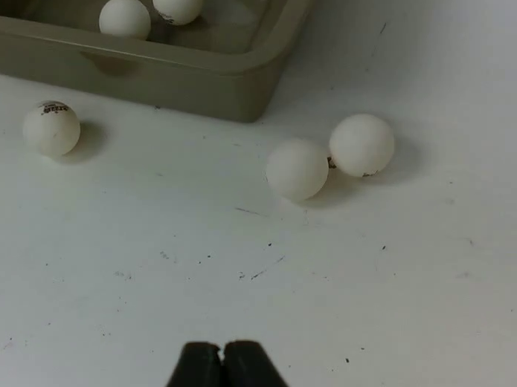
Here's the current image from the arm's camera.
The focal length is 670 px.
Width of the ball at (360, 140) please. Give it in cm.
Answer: 3.9 cm
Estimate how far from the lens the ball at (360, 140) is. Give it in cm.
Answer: 41.8 cm
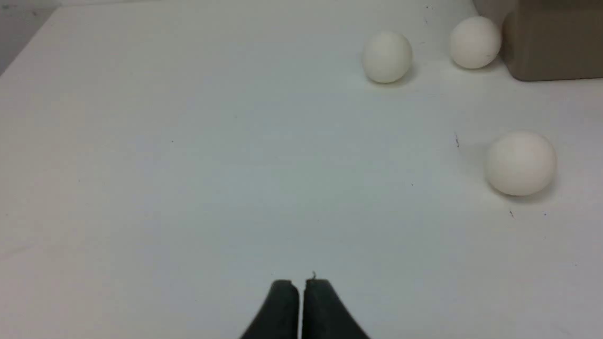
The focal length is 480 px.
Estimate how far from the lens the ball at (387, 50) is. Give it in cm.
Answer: 36.9 cm
